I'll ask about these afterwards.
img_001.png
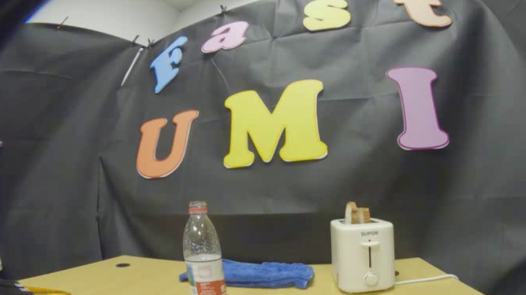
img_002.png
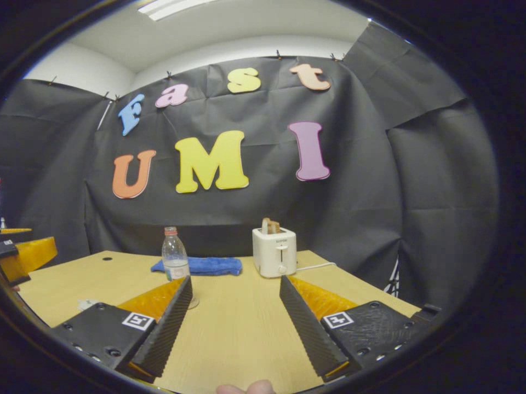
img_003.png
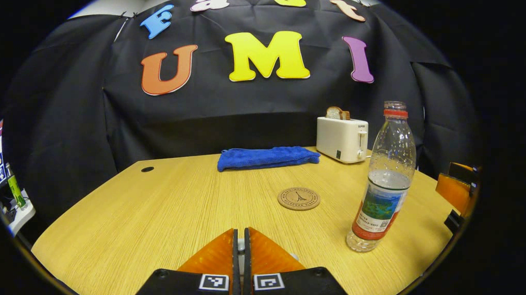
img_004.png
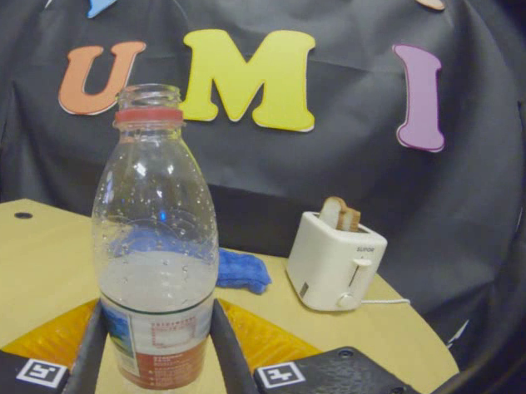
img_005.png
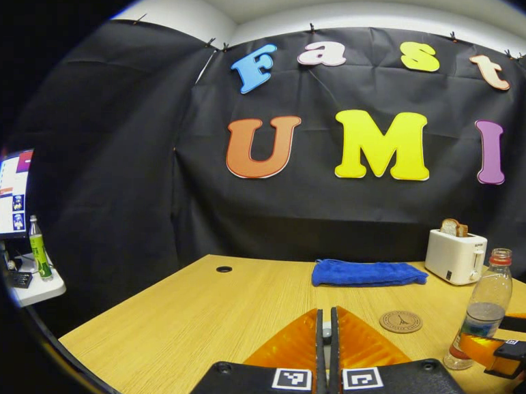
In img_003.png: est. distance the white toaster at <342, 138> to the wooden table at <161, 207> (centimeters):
53.9
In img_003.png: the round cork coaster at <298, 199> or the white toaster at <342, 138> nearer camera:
round cork coaster
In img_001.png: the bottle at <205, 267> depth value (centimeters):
34.7
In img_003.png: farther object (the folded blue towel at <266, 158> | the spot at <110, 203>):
folded blue towel at <266, 158>
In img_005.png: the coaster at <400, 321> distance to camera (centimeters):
28.0
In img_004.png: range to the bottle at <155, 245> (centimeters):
9.4
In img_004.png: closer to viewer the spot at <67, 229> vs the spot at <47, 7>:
spot at <67, 229>
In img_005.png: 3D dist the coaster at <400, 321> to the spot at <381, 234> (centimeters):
40.0
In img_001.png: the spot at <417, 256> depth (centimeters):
55.9
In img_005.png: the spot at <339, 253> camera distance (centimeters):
68.0
